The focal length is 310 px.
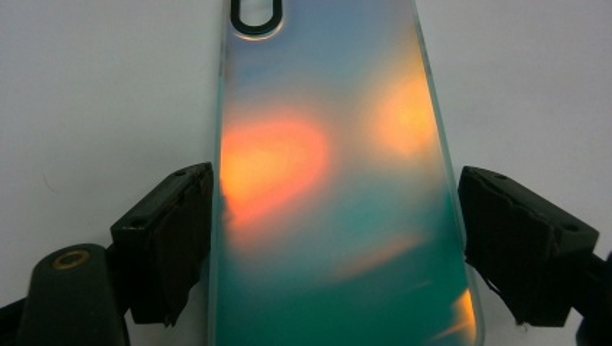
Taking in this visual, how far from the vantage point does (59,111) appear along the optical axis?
0.353 ft

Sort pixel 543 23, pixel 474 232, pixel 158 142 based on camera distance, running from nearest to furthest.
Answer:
pixel 474 232
pixel 158 142
pixel 543 23

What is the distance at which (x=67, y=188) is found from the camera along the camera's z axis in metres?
0.10

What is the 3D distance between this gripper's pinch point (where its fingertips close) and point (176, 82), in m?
0.07

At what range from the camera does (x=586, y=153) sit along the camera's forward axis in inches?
4.27

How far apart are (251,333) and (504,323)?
65 millimetres

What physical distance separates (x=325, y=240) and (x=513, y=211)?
0.04 m

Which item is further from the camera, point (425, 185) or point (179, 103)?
point (179, 103)

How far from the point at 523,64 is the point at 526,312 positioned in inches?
3.93

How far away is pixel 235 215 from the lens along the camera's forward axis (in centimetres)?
8.3

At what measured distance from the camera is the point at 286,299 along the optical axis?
77 millimetres

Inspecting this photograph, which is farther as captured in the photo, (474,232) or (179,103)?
(179,103)

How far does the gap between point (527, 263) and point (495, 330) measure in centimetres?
2.7

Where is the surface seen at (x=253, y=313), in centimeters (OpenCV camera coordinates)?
(-1.3, 3.4, 7.6)

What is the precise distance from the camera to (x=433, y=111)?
0.323 ft

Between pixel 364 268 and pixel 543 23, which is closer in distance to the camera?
pixel 364 268

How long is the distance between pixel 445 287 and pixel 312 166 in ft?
0.15

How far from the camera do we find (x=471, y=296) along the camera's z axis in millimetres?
80

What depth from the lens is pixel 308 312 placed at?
0.254 feet

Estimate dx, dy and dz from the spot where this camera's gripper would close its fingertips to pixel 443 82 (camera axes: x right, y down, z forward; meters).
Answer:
(0.041, -0.040, 0.004)

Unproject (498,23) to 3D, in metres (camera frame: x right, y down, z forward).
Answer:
(0.079, -0.061, 0.127)

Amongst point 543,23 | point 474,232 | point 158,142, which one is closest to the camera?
point 474,232

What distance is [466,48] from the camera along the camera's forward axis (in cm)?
12.2

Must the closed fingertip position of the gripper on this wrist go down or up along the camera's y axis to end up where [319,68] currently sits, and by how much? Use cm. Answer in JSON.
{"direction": "up", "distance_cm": 3.9}

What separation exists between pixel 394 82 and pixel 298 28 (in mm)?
36

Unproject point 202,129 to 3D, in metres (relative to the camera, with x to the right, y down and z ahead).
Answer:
(-0.031, -0.013, 0.095)

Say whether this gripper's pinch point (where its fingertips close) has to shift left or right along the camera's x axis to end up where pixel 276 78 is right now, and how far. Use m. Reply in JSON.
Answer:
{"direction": "left", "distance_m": 0.019}
